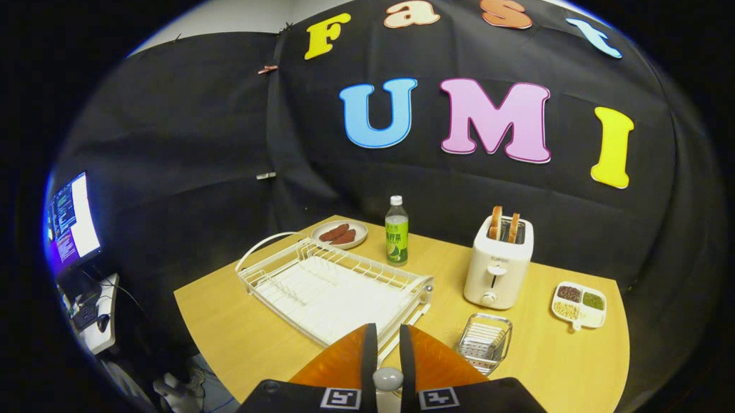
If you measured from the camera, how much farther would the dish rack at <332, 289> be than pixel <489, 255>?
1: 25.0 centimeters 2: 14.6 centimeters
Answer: 2
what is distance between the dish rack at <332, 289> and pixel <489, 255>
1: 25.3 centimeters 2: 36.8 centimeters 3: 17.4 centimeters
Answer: 2
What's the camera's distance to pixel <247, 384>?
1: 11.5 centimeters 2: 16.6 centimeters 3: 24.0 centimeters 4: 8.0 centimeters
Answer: 3
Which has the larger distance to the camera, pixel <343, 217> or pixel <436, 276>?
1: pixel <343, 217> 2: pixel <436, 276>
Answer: 1
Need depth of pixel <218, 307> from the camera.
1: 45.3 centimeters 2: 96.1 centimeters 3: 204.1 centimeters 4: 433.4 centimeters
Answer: 1
